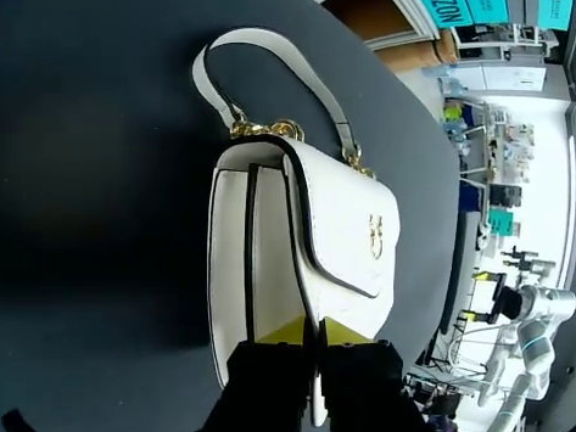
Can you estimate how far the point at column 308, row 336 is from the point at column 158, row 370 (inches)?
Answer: 4.6in
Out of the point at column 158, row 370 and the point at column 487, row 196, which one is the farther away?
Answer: The point at column 487, row 196
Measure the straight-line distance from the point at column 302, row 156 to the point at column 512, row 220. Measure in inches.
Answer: 211.7in
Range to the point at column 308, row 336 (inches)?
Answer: 3.8in
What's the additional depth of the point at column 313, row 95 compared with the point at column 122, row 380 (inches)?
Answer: 4.1in
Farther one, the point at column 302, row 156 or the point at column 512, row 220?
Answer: The point at column 512, row 220
